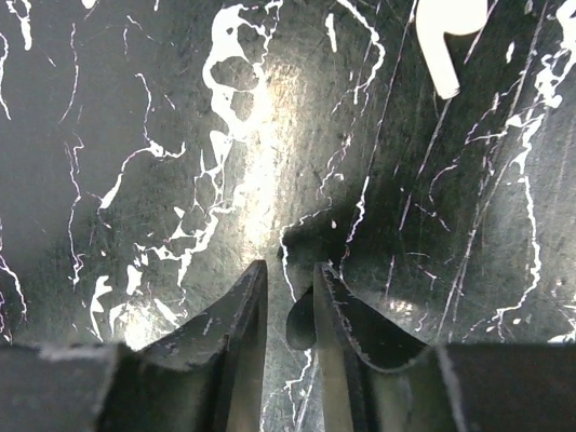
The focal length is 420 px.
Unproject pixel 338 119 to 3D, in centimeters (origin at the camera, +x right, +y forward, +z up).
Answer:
(1.7, 13.8, 3.2)

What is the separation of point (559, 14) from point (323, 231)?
0.308 feet

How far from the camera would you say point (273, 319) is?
169 millimetres

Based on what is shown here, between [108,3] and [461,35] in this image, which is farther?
[108,3]

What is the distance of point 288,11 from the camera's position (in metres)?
0.13

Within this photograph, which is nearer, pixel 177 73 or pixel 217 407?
pixel 217 407

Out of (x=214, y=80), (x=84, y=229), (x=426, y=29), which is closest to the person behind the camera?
(x=426, y=29)

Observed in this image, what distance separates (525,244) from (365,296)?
0.06m

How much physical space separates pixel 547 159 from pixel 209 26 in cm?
11.5

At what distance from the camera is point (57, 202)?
186mm

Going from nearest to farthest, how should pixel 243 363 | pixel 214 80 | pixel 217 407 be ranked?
pixel 217 407
pixel 243 363
pixel 214 80

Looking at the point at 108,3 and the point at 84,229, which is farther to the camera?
the point at 84,229

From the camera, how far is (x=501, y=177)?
0.13 metres

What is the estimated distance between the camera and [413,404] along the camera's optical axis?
1.75 inches

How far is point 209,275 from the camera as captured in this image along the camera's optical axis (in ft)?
0.57

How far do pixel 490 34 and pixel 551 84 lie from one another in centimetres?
2.2

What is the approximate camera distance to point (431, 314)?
148 millimetres

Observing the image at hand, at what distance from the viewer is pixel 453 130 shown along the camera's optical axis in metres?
0.13

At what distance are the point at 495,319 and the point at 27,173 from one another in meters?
0.20

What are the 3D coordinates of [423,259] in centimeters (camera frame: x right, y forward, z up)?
(4.6, 14.4, -1.5)

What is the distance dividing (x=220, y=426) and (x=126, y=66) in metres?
0.13

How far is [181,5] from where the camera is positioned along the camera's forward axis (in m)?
0.14

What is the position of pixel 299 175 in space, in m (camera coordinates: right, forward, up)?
(0.004, 0.148, 0.014)
